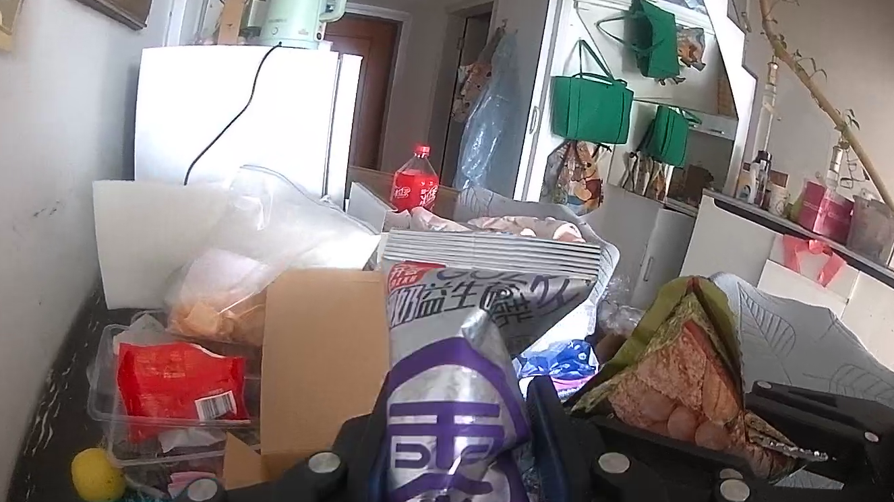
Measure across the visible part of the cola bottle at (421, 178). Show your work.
Actual span ≈ 9.1 cm
Edges: (392, 178), (438, 178)
Apparent span = 438 − 392 = 46 px
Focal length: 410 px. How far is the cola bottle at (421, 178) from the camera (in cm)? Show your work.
Distance = focal length × actual span / apparent span = 410 × 9.1 / 46 = 81.1 cm
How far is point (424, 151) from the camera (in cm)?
79.5
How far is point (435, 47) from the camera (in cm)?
289.9
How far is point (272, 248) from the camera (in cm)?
40.9
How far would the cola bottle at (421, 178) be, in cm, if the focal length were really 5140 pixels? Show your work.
Distance = focal length × actual span / apparent span = 5140 × 9.1 / 46 = 1016.8 cm
